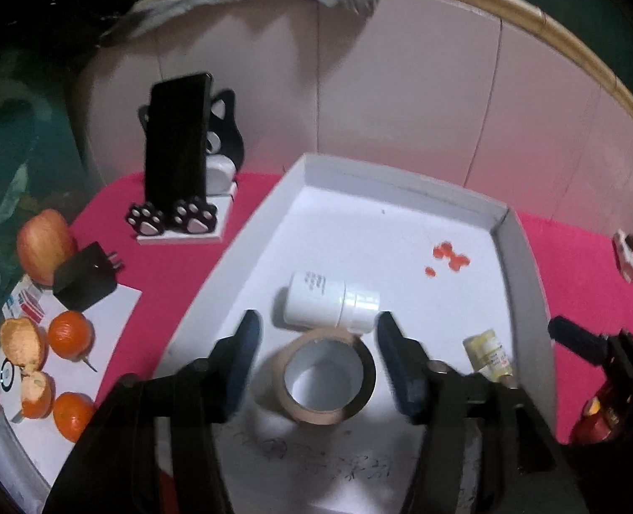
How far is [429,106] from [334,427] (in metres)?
0.307

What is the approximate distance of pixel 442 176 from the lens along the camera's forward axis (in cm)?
28.8

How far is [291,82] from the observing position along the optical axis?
229 millimetres

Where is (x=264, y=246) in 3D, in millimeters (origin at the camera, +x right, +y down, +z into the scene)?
(-46, -10, 227)

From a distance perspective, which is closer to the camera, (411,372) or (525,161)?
(411,372)

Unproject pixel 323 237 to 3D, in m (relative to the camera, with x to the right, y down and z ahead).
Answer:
(0.007, -0.019, 0.244)

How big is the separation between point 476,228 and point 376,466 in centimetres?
26.4

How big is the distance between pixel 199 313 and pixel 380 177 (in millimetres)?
221

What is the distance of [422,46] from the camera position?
0.590ft

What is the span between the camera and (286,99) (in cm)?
24.4

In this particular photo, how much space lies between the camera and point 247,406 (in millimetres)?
141

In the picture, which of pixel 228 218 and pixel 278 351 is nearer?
pixel 278 351

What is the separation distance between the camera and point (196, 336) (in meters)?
0.150

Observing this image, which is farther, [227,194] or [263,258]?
[227,194]

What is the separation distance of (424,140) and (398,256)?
146 millimetres

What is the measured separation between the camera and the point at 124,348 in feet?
0.516

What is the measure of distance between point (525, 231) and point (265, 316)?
1.108ft

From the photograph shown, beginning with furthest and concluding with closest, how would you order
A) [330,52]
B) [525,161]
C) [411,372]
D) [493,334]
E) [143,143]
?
[143,143] > [525,161] > [330,52] > [493,334] > [411,372]

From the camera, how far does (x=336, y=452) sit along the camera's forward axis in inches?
4.86

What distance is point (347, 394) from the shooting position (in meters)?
0.149

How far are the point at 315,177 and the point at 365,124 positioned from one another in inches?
3.35

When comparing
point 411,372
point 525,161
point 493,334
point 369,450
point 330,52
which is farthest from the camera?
point 525,161

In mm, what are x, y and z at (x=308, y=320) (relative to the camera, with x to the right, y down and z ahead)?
(-5, 39, 155)
